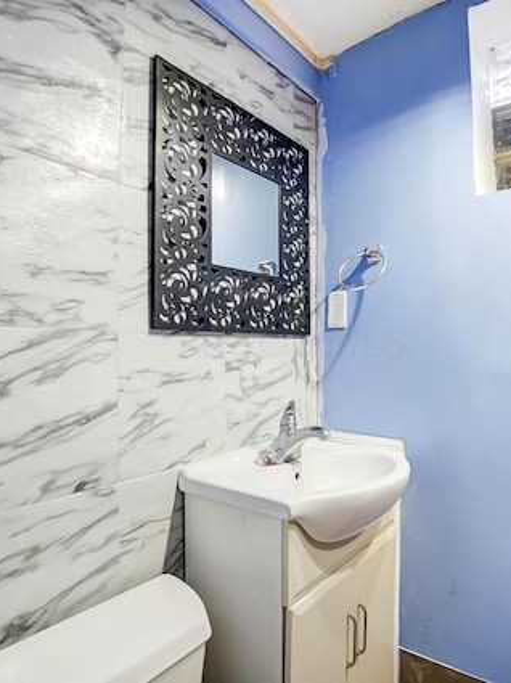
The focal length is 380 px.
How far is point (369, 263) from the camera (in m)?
1.44
